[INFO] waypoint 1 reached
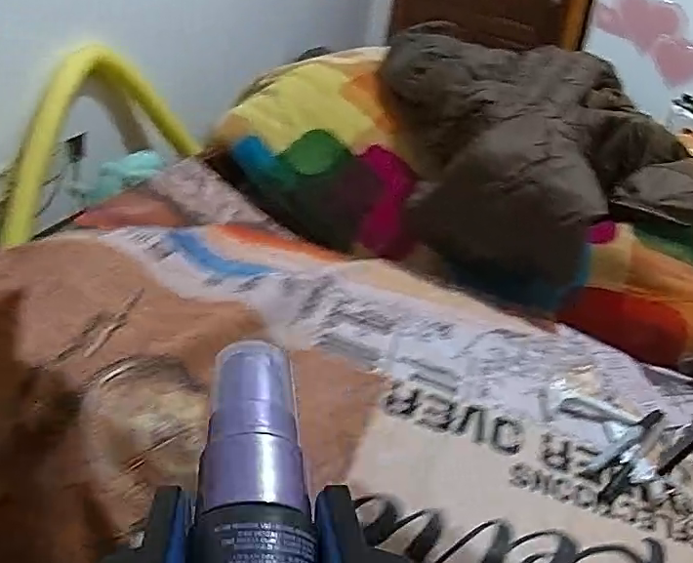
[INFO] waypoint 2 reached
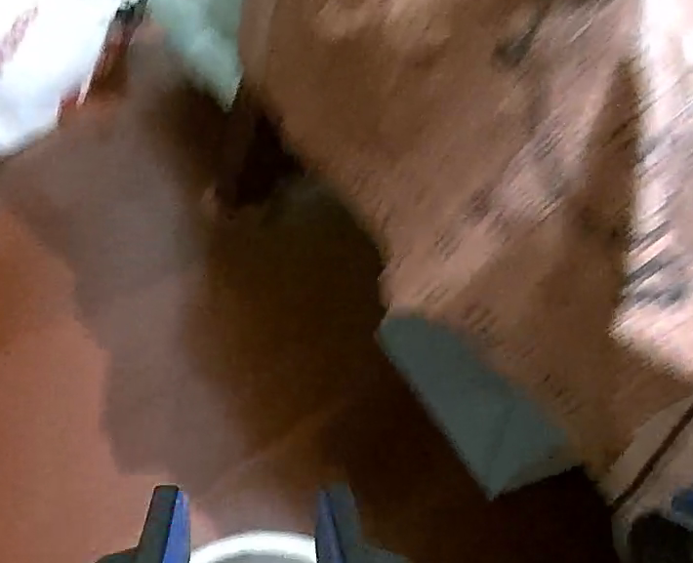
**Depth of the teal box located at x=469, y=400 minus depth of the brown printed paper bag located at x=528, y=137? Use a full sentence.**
The front-to-back separation from the brown printed paper bag located at x=528, y=137 back to the teal box located at x=469, y=400 is 13.1 inches.

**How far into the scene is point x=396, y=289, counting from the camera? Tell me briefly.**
The camera is separated from point x=396, y=289 by 13.6 inches.

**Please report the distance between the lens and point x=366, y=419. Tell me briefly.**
The image puts point x=366, y=419 at a depth of 25.5 inches.

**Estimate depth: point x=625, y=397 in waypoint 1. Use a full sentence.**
The estimated depth of point x=625, y=397 in waypoint 1 from the camera is 21.5 inches.

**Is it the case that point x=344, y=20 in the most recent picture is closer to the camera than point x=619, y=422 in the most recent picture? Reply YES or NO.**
NO.

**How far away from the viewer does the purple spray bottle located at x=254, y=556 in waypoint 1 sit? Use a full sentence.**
From where the picture was taken, the purple spray bottle located at x=254, y=556 in waypoint 1 is about 3.7 inches away.

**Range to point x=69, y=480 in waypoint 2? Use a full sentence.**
Measured from the camera, point x=69, y=480 in waypoint 2 is 20.1 inches away.

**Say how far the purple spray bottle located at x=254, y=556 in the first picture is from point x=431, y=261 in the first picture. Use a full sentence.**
As the crow flies, the purple spray bottle located at x=254, y=556 in the first picture to point x=431, y=261 in the first picture is 27.2 inches.

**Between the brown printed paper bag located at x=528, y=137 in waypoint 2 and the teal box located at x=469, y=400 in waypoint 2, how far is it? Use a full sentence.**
The Euclidean distance from the teal box located at x=469, y=400 in waypoint 2 to the brown printed paper bag located at x=528, y=137 in waypoint 2 measures 15.4 inches.

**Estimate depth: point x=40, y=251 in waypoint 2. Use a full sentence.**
The distance from the camera to point x=40, y=251 in waypoint 2 is 24.4 inches.

